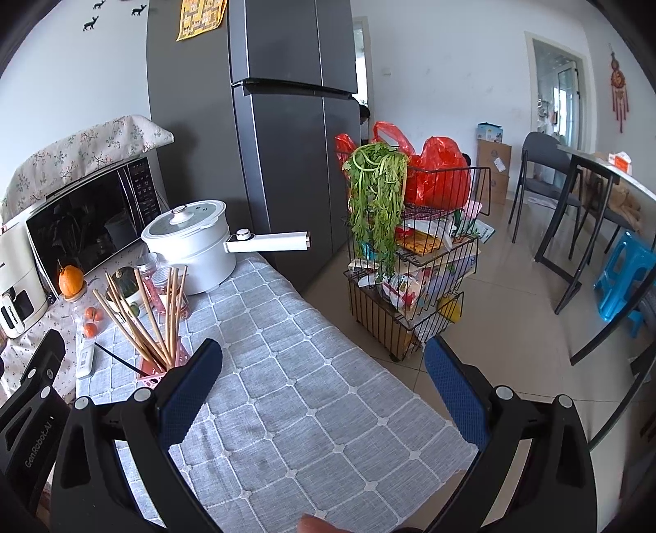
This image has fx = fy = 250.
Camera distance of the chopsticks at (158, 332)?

29.0 cm.

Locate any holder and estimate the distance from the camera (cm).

(153, 371), 30.1 cm

